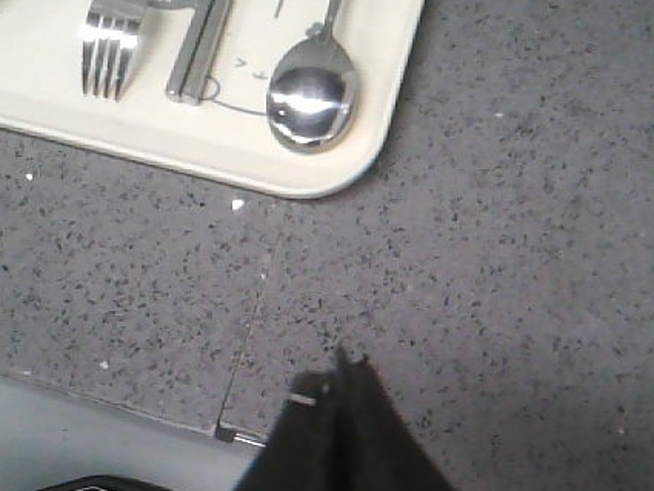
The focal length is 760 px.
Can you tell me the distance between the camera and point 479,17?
1.065 feet

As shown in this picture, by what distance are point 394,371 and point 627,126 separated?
0.444ft

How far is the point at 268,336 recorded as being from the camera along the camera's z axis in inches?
11.30

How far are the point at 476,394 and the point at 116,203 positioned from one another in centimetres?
16.0

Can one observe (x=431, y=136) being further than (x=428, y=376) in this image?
Yes

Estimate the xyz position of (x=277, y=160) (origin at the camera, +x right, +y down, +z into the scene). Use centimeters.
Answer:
(-2.0, -3.5, 30.8)

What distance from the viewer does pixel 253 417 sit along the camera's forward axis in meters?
0.278

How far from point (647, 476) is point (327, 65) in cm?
19.3

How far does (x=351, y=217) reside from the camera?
11.80 inches

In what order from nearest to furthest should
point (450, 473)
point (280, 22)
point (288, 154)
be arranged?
1. point (450, 473)
2. point (288, 154)
3. point (280, 22)

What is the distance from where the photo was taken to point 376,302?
0.946 ft

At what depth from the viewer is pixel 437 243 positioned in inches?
11.56

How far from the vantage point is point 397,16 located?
32.6 centimetres

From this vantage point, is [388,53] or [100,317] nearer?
[100,317]

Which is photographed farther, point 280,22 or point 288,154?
point 280,22

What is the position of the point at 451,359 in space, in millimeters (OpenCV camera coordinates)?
(46, 42, 280)

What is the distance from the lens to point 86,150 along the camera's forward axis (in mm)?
318

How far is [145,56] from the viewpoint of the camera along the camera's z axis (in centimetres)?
33.0

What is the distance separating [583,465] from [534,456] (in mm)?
17

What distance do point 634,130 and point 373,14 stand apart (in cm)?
11.9

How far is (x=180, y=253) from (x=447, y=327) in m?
0.107

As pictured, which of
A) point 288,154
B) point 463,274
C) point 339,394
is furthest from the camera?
point 288,154

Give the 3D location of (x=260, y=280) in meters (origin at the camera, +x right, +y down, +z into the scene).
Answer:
(-0.026, 0.014, 0.294)
